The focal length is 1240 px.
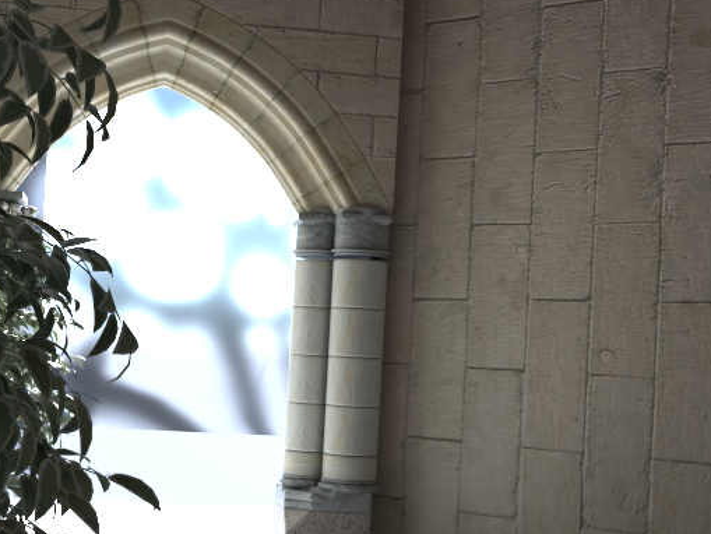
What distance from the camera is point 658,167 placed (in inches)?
213

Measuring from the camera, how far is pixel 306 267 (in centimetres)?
599

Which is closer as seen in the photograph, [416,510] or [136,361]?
[416,510]

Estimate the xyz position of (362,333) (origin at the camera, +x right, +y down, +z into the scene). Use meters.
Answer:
(0.03, 0.31, 5.81)

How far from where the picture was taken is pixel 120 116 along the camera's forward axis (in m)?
7.58

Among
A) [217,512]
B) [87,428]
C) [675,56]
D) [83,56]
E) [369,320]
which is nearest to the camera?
[83,56]

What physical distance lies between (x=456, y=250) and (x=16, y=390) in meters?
4.58

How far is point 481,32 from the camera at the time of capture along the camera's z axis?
5.99 meters

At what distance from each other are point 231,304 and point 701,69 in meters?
3.35

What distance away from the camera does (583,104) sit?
5647 millimetres

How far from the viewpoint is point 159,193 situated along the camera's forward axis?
7585 mm

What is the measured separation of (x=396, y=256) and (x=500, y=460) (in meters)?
1.15

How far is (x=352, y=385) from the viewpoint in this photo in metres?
5.79

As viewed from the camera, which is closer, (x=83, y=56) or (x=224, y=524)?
(x=83, y=56)

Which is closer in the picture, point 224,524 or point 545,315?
point 545,315

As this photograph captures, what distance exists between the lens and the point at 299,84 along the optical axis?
588 centimetres

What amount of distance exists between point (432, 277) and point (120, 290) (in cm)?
234

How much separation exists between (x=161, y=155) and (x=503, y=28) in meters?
2.56

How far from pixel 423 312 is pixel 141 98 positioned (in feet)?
8.54

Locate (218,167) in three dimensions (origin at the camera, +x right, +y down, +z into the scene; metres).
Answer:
(-0.84, -0.61, 7.66)

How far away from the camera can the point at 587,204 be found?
18.3 ft

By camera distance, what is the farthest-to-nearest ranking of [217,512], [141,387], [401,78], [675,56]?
[217,512], [141,387], [401,78], [675,56]

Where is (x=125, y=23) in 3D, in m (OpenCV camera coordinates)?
(-1.06, -1.11, 5.76)
